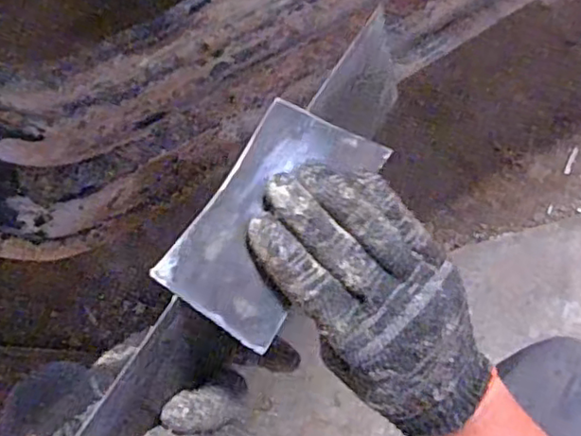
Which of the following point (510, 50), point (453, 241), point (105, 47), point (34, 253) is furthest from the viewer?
point (510, 50)

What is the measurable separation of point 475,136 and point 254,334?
0.82 m

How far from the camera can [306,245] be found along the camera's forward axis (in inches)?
12.34

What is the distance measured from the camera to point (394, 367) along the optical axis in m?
0.31

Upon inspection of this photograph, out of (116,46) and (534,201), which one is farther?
(534,201)

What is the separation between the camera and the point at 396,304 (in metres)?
0.31

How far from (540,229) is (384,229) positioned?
74.5cm

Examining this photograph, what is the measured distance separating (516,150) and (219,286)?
840mm

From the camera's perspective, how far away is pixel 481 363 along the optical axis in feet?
1.17

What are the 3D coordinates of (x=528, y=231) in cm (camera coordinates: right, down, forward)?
(37.6, 2.1, 97.5)

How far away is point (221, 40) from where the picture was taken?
1.827 feet

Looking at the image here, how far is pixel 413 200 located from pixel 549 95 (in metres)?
0.31

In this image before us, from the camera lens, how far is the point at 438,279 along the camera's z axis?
32.5cm

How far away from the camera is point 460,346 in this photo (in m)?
0.34

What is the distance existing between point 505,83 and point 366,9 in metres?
0.58

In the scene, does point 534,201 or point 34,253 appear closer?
point 34,253

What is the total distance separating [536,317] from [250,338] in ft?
2.39

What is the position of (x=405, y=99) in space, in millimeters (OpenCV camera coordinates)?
(200, -206, 1074)

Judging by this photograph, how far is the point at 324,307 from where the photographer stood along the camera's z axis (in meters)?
0.31

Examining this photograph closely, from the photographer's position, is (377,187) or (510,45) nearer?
(377,187)

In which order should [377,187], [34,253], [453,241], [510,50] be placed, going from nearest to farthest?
[377,187], [34,253], [453,241], [510,50]

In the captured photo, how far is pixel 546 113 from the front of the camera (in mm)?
1063

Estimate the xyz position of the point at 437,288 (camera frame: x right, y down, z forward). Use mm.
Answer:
(77, 37, 322)
